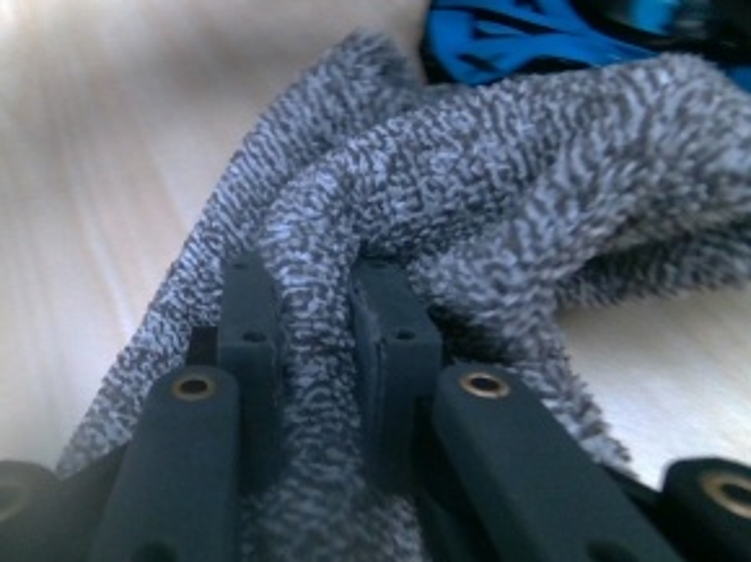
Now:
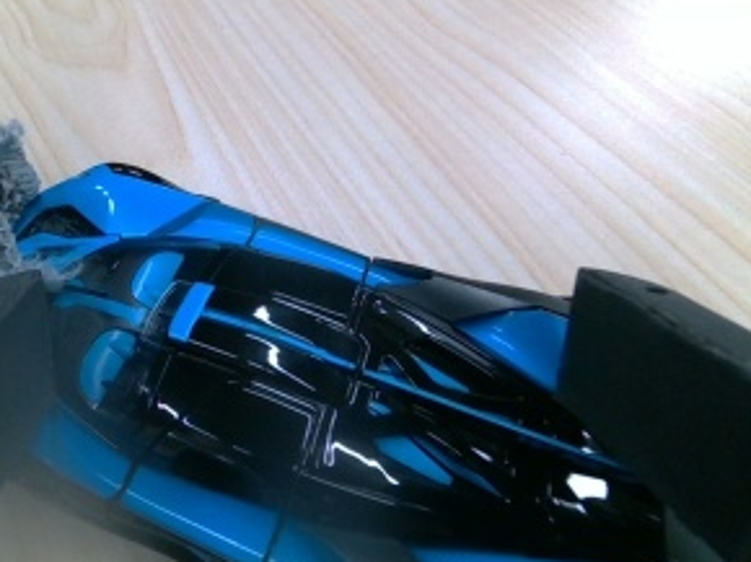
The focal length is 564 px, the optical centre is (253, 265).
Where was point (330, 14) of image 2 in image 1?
out of view
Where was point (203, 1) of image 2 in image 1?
out of view
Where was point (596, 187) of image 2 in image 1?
out of view
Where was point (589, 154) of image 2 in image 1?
out of view
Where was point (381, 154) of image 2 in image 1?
out of view
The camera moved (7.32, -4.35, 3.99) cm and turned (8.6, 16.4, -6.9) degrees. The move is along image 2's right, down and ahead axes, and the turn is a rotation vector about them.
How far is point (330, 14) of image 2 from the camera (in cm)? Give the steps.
In image 1: out of view, so can't triangulate
Depth by eye: about 20.4 cm
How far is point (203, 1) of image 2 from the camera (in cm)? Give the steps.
In image 1: out of view, so can't triangulate
Depth by eye: about 20.9 cm
